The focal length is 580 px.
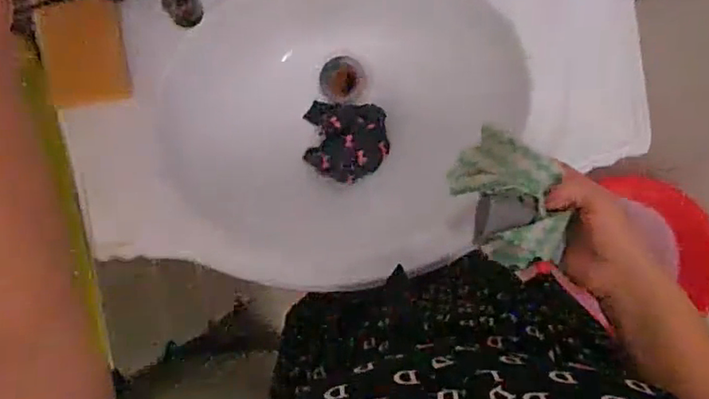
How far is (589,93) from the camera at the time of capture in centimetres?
56.8

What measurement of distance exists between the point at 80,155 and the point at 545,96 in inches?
18.54

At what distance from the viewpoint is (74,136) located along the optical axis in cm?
58.5

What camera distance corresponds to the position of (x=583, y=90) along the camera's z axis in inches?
22.36

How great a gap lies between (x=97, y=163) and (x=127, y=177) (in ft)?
0.110

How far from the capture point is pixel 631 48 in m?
0.563

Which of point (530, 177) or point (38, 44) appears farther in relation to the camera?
point (38, 44)

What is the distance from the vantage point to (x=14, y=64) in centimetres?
52.3

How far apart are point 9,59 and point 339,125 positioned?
324 mm

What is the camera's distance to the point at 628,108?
56.4cm

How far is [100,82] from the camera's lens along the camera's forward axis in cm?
58.5

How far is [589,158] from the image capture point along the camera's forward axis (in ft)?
1.880

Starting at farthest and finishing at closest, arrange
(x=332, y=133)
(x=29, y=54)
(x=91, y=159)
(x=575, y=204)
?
(x=332, y=133), (x=91, y=159), (x=29, y=54), (x=575, y=204)

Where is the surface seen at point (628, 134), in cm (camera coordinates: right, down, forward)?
(27.1, -6.4, 56.7)

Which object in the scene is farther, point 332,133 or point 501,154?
point 332,133

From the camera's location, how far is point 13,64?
52.3cm

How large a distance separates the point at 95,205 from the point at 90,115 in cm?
9.3

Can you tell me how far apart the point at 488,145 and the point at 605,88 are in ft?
0.568

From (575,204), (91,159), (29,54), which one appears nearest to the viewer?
(575,204)

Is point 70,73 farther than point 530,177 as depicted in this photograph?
Yes

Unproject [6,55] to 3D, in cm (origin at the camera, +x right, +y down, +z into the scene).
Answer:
(-30.3, -12.6, 51.6)

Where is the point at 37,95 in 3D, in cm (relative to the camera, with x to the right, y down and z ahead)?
(-29.6, -9.7, 55.1)
